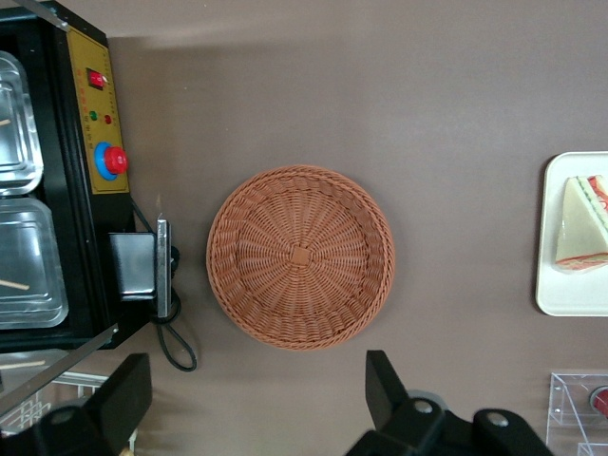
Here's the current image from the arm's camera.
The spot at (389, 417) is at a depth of 10.5 centimeters.
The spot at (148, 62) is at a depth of 59.9 centimeters.
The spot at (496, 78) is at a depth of 56.5 centimeters.
